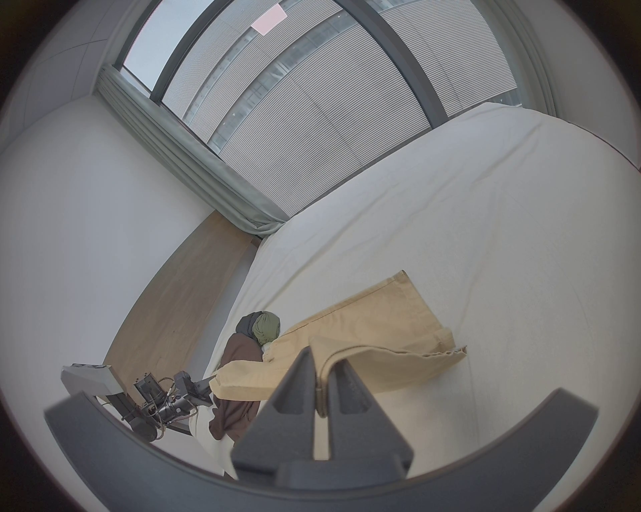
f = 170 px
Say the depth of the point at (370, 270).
It's 18.0 inches away.
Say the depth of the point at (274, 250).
It's 43.1 inches away.
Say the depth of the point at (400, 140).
It's 38.6 inches away.
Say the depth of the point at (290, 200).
It's 53.1 inches away.
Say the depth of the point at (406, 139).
It's 38.1 inches away.
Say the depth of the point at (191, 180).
It's 41.7 inches away.
